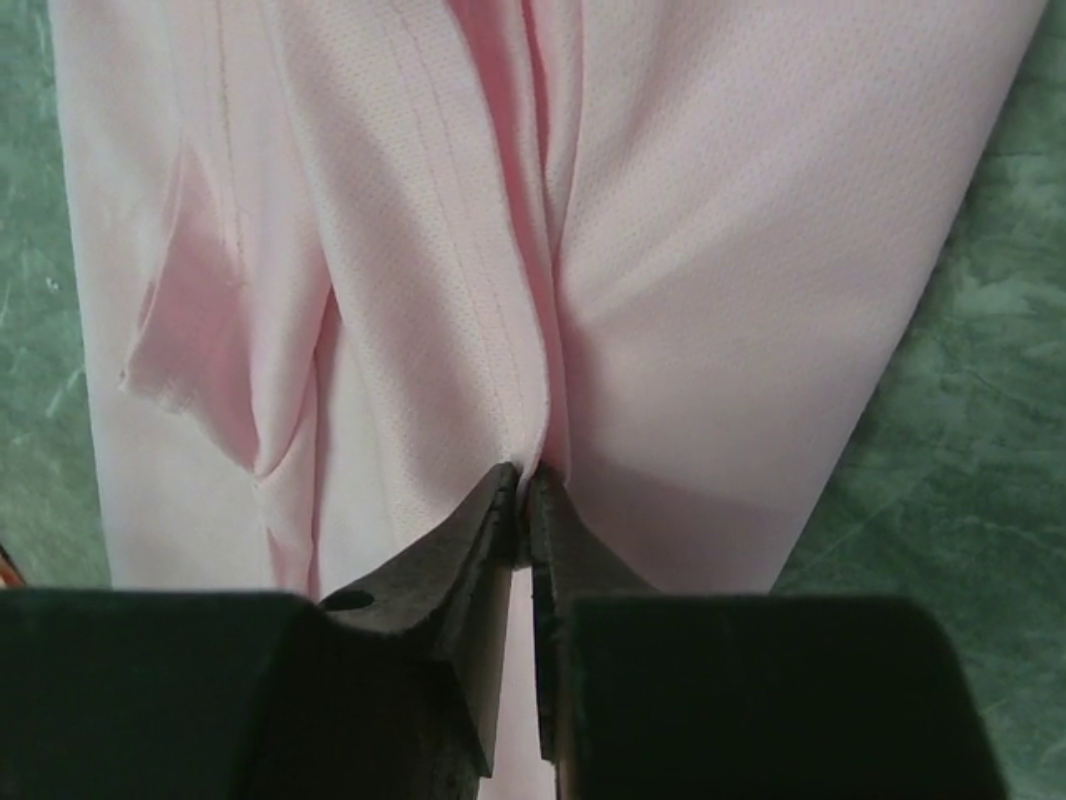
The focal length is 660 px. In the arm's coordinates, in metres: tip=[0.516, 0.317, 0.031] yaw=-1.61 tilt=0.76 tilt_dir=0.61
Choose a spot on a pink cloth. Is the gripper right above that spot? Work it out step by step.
Pink cloth: at (402, 245)
Where the gripper would land: (536, 468)
Error right in the picture ≈ -0.029 m
Error up in the picture ≈ 0.051 m
Picture right, in the arm's axes = (cos(yaw), sin(yaw)) = (cos(-1.61), sin(-1.61)) = (-0.039, -0.999)
Picture up, in the arm's axes = (-sin(yaw), cos(yaw)) = (0.999, -0.039)
Move = error right * picture right + error up * picture up = -0.029 * (-0.039, -0.999) + 0.051 * (0.999, -0.039) = (0.052, 0.027) m
Goal = tip + move = (0.516, 0.317) + (0.052, 0.027) = (0.568, 0.344) m
Distance to move = sqrt(0.052^2 + 0.027^2) = 0.059 m
Lined up (within 0.02 m)? 0.059 >= 0.02, so no
